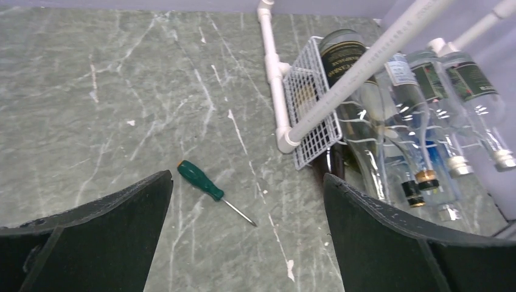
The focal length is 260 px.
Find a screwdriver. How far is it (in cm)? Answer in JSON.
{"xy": [190, 173], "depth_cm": 41.5}
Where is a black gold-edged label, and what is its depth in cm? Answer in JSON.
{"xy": [342, 54], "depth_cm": 41.8}
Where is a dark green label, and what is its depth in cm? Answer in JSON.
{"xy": [471, 84], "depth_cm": 48.0}
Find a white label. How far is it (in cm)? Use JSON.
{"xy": [402, 76], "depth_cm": 42.7}
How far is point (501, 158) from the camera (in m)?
0.45
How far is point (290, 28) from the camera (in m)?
0.70
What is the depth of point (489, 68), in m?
0.66
